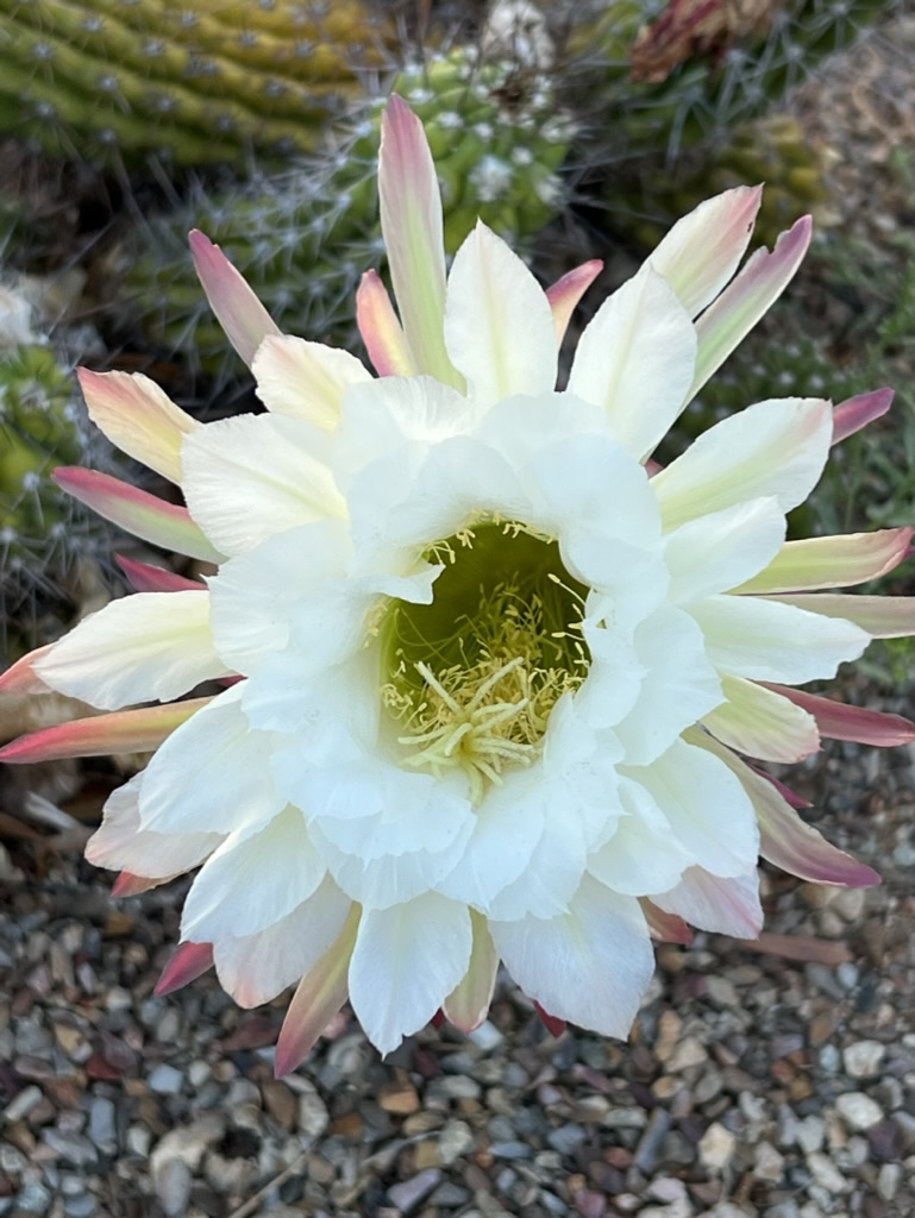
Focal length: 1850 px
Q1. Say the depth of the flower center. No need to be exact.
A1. 35 cm.

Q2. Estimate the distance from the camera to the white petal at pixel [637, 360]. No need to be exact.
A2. 29 cm.

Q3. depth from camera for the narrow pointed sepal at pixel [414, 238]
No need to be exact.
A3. 31 cm.

